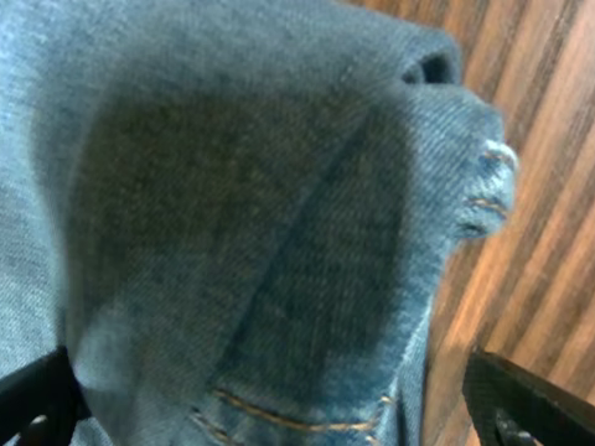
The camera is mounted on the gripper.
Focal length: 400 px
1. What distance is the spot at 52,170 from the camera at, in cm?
about 7.1 cm
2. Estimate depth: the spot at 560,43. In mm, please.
about 80 mm
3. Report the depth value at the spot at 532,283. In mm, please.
about 91 mm
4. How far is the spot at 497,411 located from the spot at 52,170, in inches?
about 4.0 in
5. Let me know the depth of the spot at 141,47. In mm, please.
about 63 mm
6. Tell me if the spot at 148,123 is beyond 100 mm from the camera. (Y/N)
N
